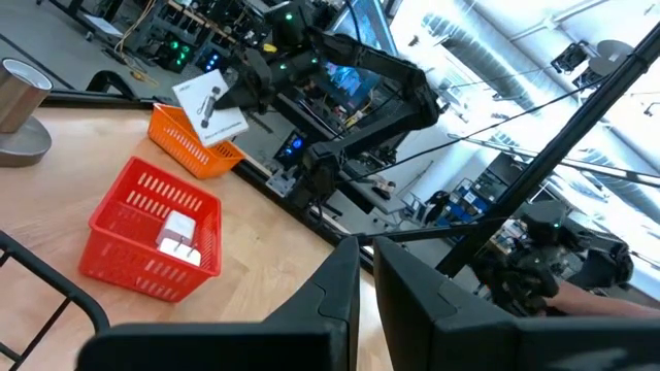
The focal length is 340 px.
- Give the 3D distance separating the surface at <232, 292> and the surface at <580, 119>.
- 0.72 meters.
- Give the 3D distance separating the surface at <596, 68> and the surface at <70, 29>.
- 4.29 meters.
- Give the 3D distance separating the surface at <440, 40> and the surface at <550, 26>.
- 1.10 meters.
